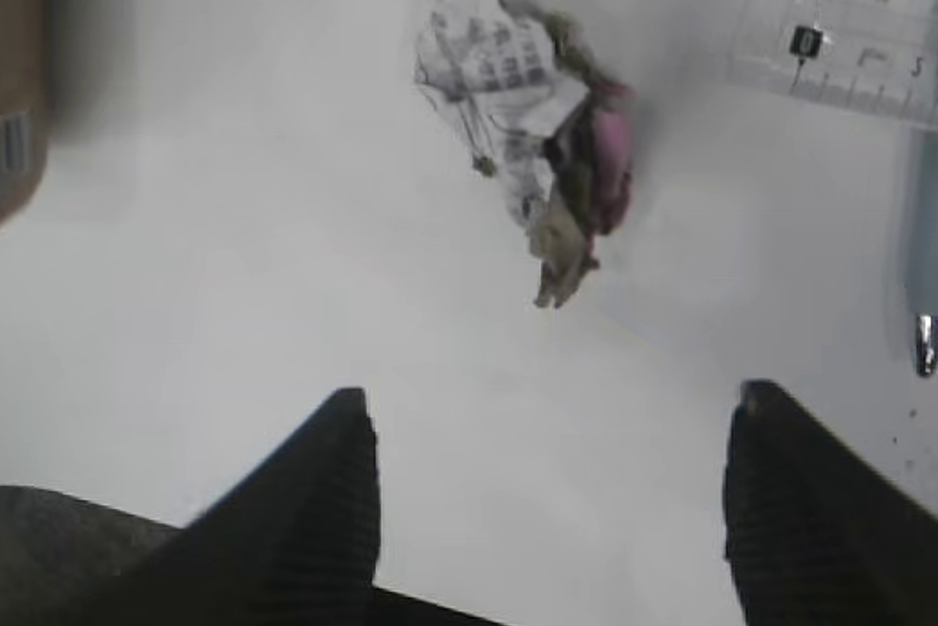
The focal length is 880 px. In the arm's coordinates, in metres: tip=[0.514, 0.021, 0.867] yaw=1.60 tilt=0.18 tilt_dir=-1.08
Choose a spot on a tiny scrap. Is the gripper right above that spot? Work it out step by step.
Tiny scrap: pixel (513, 80)
Going straight down, the gripper lands at: (578, 264)
Error right in the picture ≈ -0.017 m
Error up in the picture ≈ 0.023 m
Picture right, in the arm's axes = (cos(yaw), sin(yaw)) = (cos(1.60), sin(1.60)) = (-0.029, 1.000)
Picture up, in the arm's axes = (-sin(yaw), cos(yaw)) = (-1.000, -0.029)
Move = error right × picture right + error up × picture up = -0.017 × (-0.029, 1.000) + 0.023 × (-1.000, -0.029) = (-0.023, -0.018) m
Goal = tip + move = (0.514, 0.021) + (-0.023, -0.018) = (0.491, 0.003) m
Distance to move = √((-0.023)² + (-0.018)²) = 0.029 m
Lined up (within 0.02 m)? 0.029 ≥ 0.02, so no
